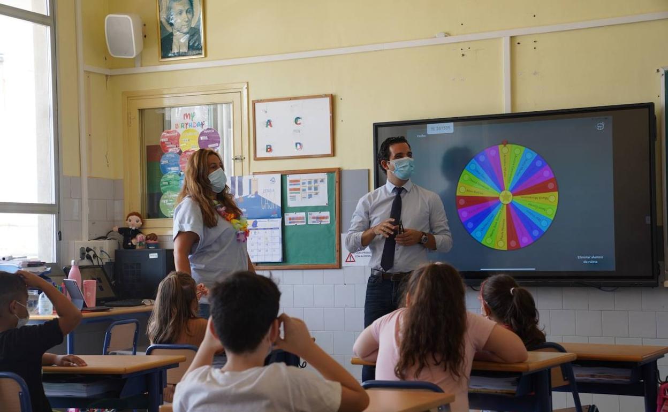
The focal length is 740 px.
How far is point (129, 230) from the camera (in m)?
5.988
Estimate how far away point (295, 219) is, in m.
5.578
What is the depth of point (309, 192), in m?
5.551
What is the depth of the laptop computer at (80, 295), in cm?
493.0
